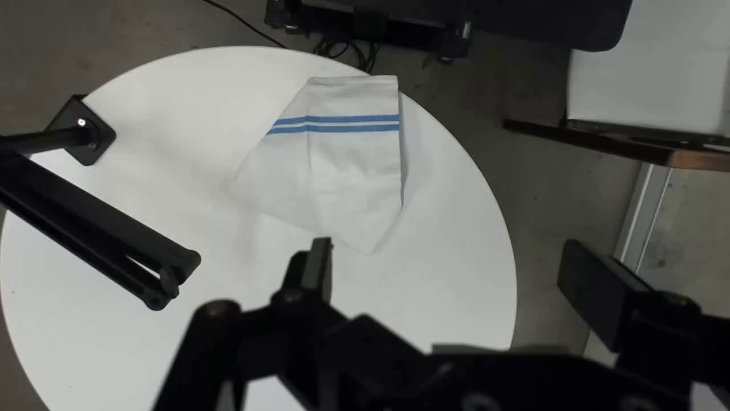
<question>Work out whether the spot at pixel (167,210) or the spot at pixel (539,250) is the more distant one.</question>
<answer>the spot at pixel (539,250)</answer>
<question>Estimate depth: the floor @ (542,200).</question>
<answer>141.7cm</answer>
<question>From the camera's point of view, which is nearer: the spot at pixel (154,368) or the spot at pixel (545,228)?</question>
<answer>the spot at pixel (154,368)</answer>
